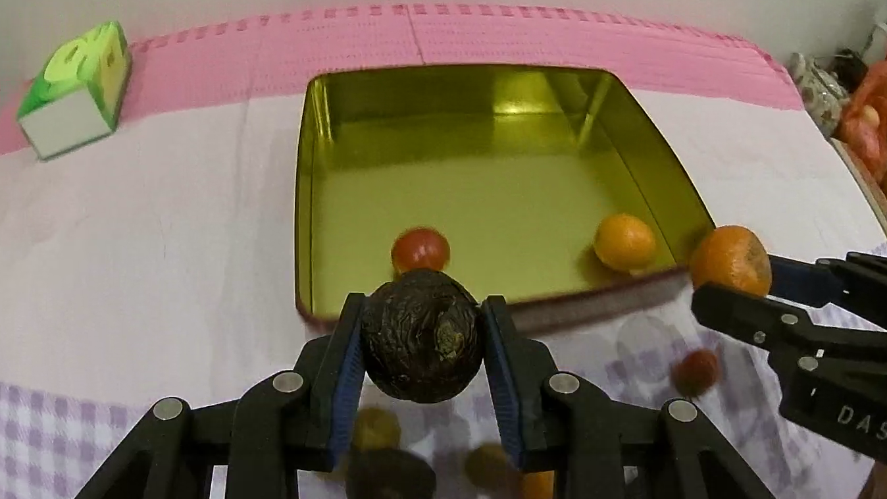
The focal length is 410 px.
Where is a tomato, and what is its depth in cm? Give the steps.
Pixel: (420, 250)
Opposite edges: (391, 252), (449, 246)
Span in pixels = √((449 − 391)² + (252 − 246)²) = 58 px
Actual span ≈ 3.1 cm
Depth = focal length × actual span ÷ span in pixels = 410 × 3.1 ÷ 58 = 21.9 cm
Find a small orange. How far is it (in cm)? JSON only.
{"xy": [624, 240], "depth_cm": 21.4}
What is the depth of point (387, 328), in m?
0.103
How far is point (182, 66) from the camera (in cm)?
35.0
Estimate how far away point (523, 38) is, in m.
0.405
